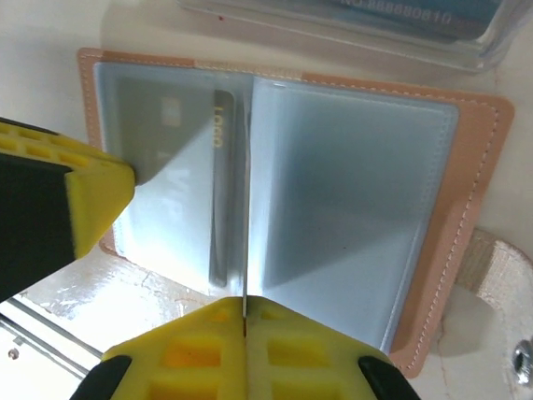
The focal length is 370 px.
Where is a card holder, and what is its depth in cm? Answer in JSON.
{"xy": [367, 182], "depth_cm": 11.3}
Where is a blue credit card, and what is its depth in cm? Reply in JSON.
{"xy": [433, 0], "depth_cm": 9.7}
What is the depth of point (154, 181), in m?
0.155
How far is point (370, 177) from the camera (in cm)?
11.2
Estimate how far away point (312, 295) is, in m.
0.137
